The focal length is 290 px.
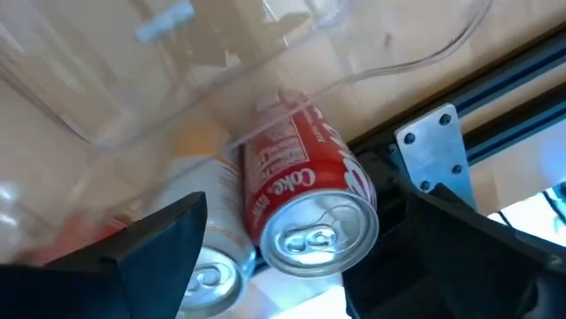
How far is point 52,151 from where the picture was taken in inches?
8.86

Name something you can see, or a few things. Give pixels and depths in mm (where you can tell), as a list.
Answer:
- silver can (208, 252)
- red Coke can (304, 208): 127 mm

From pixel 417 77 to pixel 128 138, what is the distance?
23.6 centimetres

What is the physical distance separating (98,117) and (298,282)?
257 millimetres

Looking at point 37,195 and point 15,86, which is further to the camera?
point 37,195

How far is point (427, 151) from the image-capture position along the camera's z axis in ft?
0.811

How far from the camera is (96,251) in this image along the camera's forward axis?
6.5 centimetres

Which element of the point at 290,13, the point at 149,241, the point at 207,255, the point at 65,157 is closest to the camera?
the point at 149,241

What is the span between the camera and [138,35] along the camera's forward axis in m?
0.193

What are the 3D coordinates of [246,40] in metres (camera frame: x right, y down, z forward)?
(-0.028, -0.085, 0.203)

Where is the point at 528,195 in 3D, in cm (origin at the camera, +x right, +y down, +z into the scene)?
(26.2, 3.6, 31.3)

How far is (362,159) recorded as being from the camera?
0.726 feet

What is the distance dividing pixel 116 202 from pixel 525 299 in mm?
279

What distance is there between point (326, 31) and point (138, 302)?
19.9 cm

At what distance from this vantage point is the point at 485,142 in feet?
0.842

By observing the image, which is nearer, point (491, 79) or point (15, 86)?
point (15, 86)

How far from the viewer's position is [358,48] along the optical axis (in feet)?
0.710

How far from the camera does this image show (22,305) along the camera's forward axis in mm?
41
